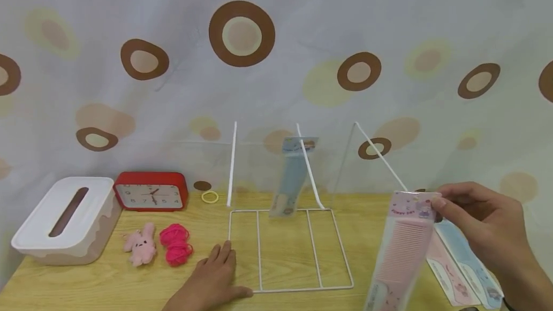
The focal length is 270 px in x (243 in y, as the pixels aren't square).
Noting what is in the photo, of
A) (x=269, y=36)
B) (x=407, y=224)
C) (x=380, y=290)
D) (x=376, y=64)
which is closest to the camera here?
(x=407, y=224)

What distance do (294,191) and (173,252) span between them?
278 millimetres

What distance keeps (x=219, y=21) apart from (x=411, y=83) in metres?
0.351

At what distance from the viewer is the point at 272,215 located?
0.597 meters

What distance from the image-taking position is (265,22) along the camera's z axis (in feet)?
1.308

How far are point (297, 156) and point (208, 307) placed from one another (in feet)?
1.011

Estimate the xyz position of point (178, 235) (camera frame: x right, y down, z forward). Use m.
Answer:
(-0.204, 0.185, 0.545)

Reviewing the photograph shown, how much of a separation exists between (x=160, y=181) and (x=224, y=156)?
0.515ft

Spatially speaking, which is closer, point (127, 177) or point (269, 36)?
point (269, 36)

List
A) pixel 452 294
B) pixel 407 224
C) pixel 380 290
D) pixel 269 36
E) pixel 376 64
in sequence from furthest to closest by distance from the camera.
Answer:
1. pixel 452 294
2. pixel 376 64
3. pixel 269 36
4. pixel 380 290
5. pixel 407 224

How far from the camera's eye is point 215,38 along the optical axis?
415mm

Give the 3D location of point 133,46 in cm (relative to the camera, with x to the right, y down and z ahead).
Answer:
(-21.6, -18.1, 40.7)

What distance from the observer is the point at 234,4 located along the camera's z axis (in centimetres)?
37.9

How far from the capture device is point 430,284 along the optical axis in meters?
0.529

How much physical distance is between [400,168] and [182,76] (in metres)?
0.519

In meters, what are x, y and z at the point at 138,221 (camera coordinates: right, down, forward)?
(-0.320, 0.171, 0.606)

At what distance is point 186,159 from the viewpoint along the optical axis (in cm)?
60.2

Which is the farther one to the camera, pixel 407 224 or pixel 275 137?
pixel 275 137

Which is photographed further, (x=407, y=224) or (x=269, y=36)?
(x=269, y=36)

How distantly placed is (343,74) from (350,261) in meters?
0.434

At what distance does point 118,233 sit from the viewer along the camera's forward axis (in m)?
0.577

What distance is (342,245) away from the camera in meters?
0.585

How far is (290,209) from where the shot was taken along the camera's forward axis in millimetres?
577
